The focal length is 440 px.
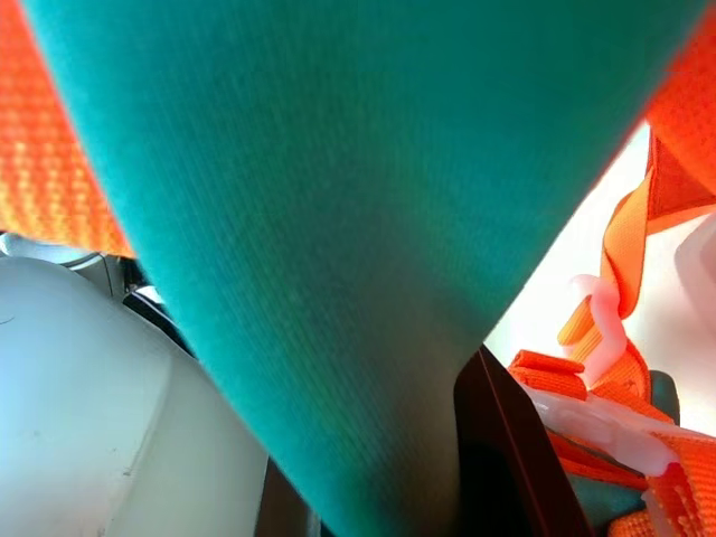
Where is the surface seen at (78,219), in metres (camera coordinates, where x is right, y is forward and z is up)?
(-0.036, 0.057, 0.006)

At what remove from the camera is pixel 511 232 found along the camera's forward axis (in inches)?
2.39

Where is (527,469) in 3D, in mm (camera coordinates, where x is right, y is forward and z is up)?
(23, 58, -27)

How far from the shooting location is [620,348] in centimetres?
15.4

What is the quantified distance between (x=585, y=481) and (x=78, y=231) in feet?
0.337

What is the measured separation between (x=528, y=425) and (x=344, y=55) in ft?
0.181

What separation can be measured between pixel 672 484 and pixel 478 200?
0.081 m

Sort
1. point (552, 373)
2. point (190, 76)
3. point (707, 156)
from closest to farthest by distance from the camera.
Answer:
point (190, 76), point (707, 156), point (552, 373)

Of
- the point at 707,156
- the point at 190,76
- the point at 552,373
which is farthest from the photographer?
the point at 552,373

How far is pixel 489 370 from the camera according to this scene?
7.0 cm

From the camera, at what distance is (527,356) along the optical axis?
12.6cm

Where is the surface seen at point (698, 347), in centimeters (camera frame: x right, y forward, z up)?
(15.5, 19.5, -3.5)

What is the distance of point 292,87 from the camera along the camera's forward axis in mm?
46

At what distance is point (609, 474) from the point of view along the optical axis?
0.092 m

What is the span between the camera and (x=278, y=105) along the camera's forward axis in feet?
0.152

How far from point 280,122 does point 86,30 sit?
0.019 meters

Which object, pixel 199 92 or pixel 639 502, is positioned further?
pixel 639 502

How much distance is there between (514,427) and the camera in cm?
6.2

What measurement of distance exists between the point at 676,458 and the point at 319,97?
0.103 m

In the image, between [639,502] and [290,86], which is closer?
[290,86]

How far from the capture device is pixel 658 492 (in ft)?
0.299
